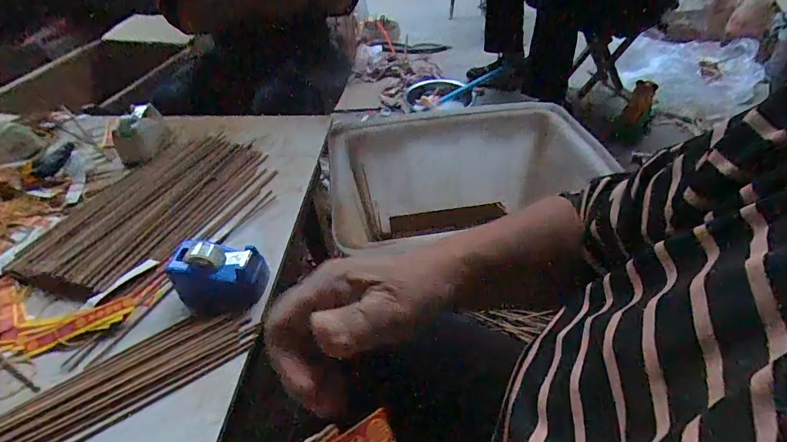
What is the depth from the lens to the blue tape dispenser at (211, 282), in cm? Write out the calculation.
Edges: (165, 270), (269, 270)
Real size parallel to the image plane ≈ 12.0 cm
Size in the image = 269 - 165 = 104 px
Focal length ≈ 410 px
Distance = focal length * real size / size in the image = 410 * 12.0 / 104 = 47.3 cm
